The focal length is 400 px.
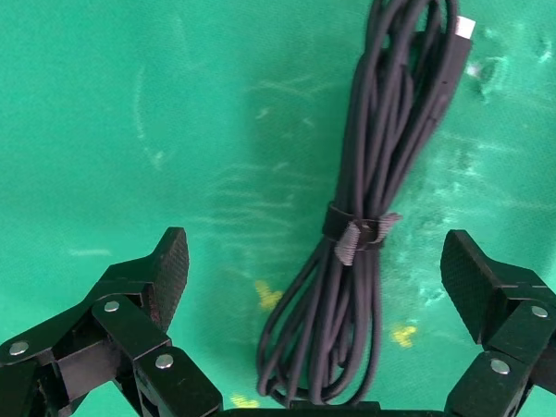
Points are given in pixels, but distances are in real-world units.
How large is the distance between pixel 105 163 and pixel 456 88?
143mm

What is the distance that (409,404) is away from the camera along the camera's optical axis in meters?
0.192

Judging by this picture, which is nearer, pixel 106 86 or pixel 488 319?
pixel 488 319

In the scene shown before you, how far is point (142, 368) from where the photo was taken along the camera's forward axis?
8.4 cm

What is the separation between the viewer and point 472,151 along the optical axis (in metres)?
0.158

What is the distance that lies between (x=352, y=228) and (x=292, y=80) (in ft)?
0.207

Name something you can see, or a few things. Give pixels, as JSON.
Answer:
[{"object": "data cable", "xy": [362, 222]}]

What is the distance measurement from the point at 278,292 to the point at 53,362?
0.104 m

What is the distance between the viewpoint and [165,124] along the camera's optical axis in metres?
0.169

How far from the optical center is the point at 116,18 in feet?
0.528

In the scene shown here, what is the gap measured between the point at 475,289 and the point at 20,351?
12.6cm

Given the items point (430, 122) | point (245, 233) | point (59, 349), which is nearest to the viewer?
point (59, 349)

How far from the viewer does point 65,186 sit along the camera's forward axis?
181 millimetres

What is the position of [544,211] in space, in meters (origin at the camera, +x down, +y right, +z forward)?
(0.001, 0.109, 0.160)

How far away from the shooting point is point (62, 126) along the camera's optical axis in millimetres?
174

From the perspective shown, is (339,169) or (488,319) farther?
(339,169)

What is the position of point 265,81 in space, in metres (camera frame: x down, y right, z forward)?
(-0.050, -0.005, 0.160)

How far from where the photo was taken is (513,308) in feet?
0.358
